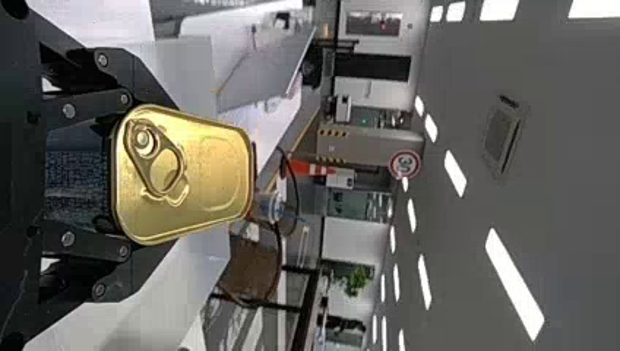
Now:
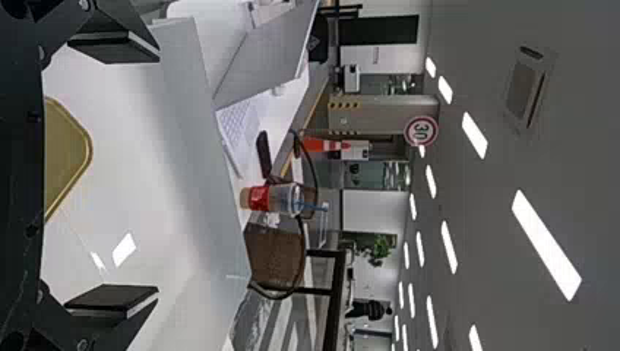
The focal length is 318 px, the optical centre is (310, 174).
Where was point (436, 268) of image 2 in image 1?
[410, 303]
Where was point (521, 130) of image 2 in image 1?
[496, 173]
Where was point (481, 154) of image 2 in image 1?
[460, 192]
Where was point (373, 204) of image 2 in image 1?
[354, 233]
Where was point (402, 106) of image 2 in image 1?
[390, 139]
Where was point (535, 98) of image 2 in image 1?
[511, 143]
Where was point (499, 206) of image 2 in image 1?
[473, 243]
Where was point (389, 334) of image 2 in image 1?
out of view
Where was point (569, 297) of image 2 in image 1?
[533, 337]
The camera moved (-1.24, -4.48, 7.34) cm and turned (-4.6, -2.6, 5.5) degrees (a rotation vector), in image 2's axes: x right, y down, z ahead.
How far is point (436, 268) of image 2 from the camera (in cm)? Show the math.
In image 1: (410, 303)
Lens distortion: small
Corrected for the turn = (410, 303) rotated by (4.6, 2.6, -5.5) degrees = (434, 265)
Parallax in y = 265 - 268 = -3 px, too small to triangulate
Depth ≈ 699.4 cm
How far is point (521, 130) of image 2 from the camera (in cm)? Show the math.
In image 1: (496, 173)
Lens distortion: small
Corrected for the turn = (496, 173) rotated by (4.6, 2.6, -5.5) degrees = (515, 128)
Parallax in x = 515 - 521 = -6 px, too small to triangulate
Depth ≈ 343.1 cm
